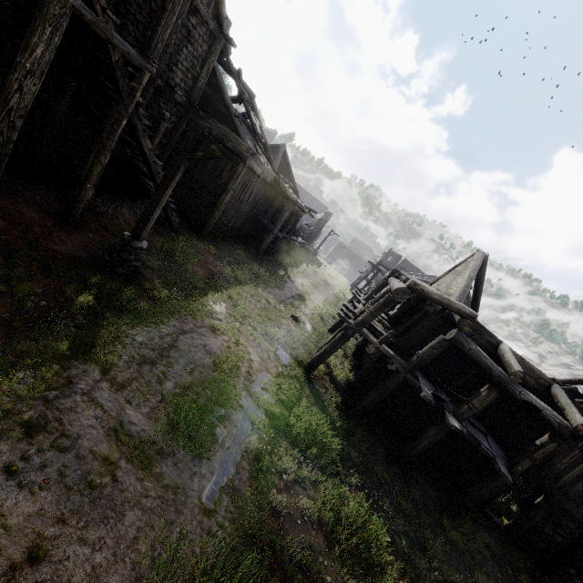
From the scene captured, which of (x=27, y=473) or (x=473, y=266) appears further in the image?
(x=473, y=266)

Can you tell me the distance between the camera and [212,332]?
913 centimetres

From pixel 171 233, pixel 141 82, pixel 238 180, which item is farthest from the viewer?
pixel 238 180

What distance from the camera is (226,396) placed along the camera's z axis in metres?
6.98

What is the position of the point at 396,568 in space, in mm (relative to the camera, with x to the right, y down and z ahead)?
(2479, 6535, 6867)

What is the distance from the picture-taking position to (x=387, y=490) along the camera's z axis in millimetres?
9086

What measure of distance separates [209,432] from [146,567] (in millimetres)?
2349

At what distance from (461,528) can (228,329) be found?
32.2ft

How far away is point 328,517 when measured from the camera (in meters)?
6.08

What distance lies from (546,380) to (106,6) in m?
17.4

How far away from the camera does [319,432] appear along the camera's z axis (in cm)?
805

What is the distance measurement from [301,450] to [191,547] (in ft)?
14.0

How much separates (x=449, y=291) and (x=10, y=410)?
620 inches

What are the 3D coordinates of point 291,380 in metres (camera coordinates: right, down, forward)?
(-0.02, 2.99, 9.80)

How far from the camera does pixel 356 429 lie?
10.3m

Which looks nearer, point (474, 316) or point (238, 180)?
point (474, 316)

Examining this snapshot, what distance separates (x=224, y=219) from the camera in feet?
58.6

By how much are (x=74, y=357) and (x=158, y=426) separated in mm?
1992

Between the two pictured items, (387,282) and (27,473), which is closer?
(27,473)

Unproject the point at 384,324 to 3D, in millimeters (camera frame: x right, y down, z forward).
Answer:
(4817, 1715, 15039)

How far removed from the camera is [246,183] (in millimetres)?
17422

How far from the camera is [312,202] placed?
202 ft

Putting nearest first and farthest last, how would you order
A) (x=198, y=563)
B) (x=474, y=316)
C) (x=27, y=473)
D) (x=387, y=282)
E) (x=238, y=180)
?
(x=27, y=473)
(x=198, y=563)
(x=474, y=316)
(x=238, y=180)
(x=387, y=282)
